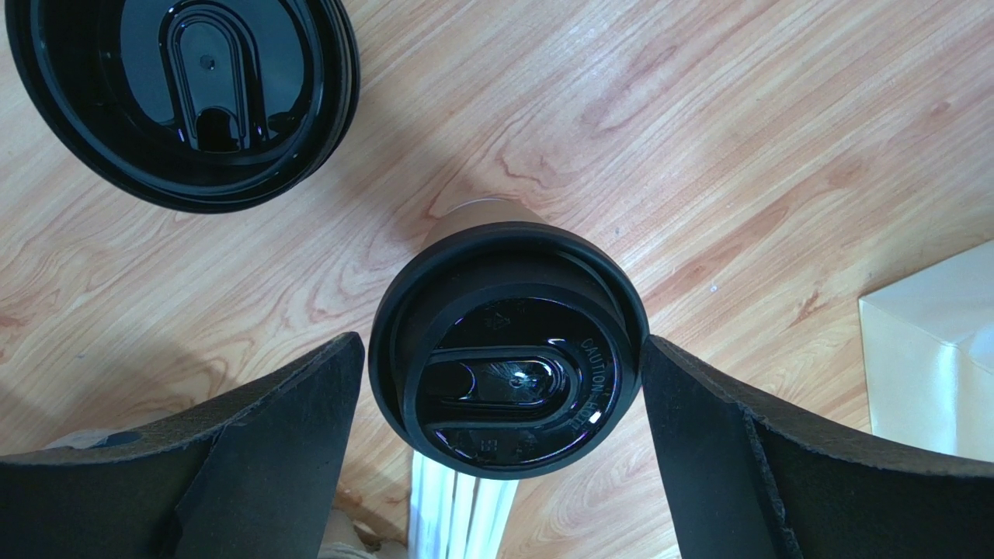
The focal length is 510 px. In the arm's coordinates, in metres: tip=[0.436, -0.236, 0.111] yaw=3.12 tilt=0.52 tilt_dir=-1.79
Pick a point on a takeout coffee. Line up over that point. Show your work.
Takeout coffee: pixel (508, 350)
Spot straight below the gripper: (501, 348)
Gap right in the picture ≈ 0.001 m
Gap up in the picture ≈ 0.003 m
Picture right, in the arm's axes = (cos(yaw), sin(yaw)) = (cos(3.12), sin(3.12)) = (-1.000, 0.022)
Picture up, in the arm's axes = (-sin(yaw), cos(yaw)) = (-0.022, -1.000)
Move = gap right * picture right + gap up * picture up = 0.001 * (-1.000, 0.022) + 0.003 * (-0.022, -1.000) = (-0.001, -0.003) m
New position = tip + move = (0.436, -0.236) + (-0.001, -0.003) = (0.435, -0.239) m
Distance to move = sqrt((-0.001)^2 + (-0.003)^2) = 0.003 m
Lined up before moving (within 0.02 m)? 0.003 < 0.02, so yes
